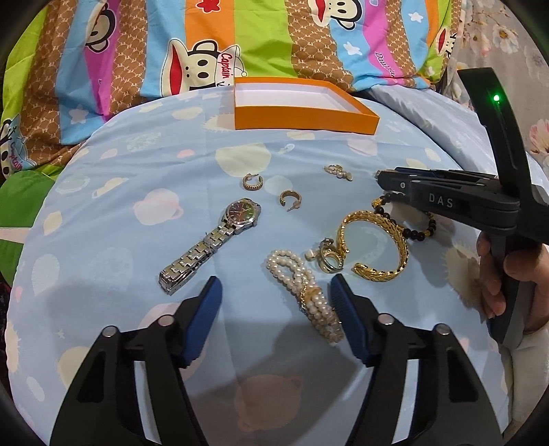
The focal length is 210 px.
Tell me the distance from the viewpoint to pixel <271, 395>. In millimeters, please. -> 84
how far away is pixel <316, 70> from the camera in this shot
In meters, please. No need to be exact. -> 0.43
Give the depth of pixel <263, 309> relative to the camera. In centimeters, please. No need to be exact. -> 12
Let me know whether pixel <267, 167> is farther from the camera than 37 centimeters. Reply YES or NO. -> NO
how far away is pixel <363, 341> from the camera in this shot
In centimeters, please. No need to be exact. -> 7
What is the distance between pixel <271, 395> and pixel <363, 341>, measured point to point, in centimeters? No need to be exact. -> 6
